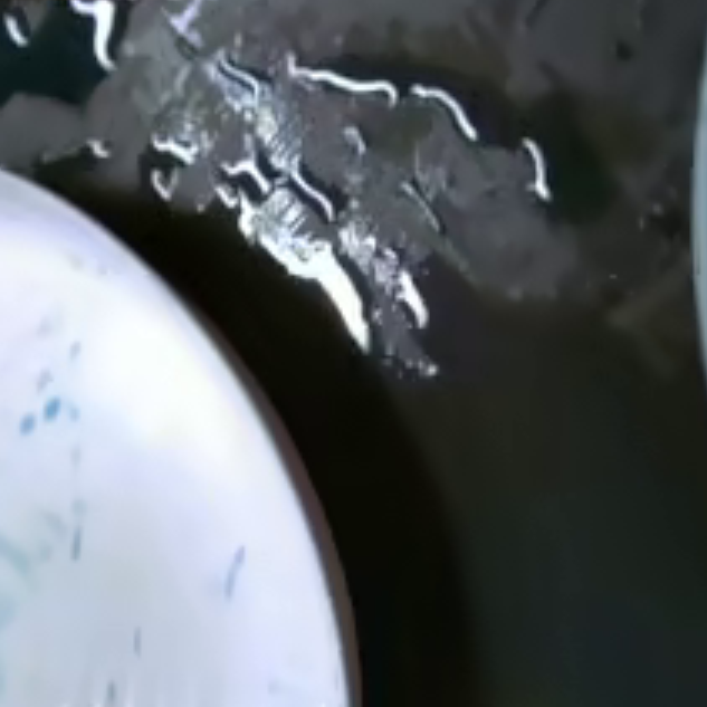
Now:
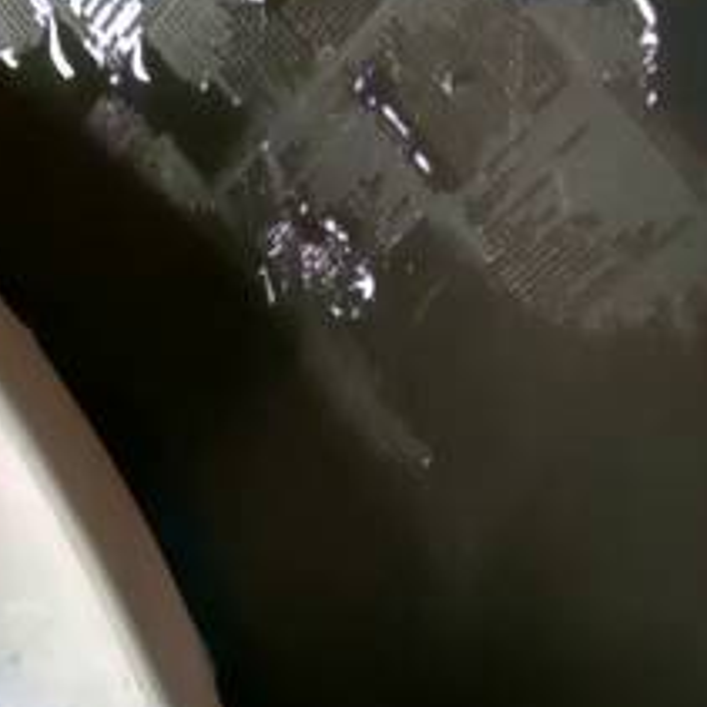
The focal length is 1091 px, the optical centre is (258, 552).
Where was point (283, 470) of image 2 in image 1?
[332, 376]
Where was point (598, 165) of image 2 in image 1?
[471, 230]
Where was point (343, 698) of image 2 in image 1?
[359, 493]
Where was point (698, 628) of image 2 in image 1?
[521, 443]
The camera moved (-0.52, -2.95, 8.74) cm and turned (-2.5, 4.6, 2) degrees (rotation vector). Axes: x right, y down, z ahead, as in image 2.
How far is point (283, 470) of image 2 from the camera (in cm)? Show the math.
In image 1: (332, 376)
Lens distortion: small
Corrected for the turn = (332, 376) rotated by (2.5, -4.6, -2) degrees = (237, 326)
Shift in y = 326 - 470 = -144 px
Pixels from centre = 326 - 552 = -226 px
Depth = (focal length * move down - pixels from centre * move ahead) / shift = (1091 * (-2.95) - (-226) * 8.74) / (-144) = (-3218.45 - (-1975.24)) / (-144) = -1243.21 / (-144) = 8.6 cm
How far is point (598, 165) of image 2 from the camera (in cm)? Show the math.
In image 1: (471, 230)
Lens distortion: small
Corrected for the turn = (471, 230) rotated by (2.5, -4.6, -2) degrees = (371, 176)
Shift in x = 371 - 598 = -227 px
Pixels from centre = 371 - 258 = 113 px
Depth = (focal length * move right - pixels from centre * move ahead) / shift = (1091 * (-0.52) - 113 * 8.74) / (-227) = (-567.32 - 987.62) / (-227) = -1554.94 / (-227) = 6.8 cm
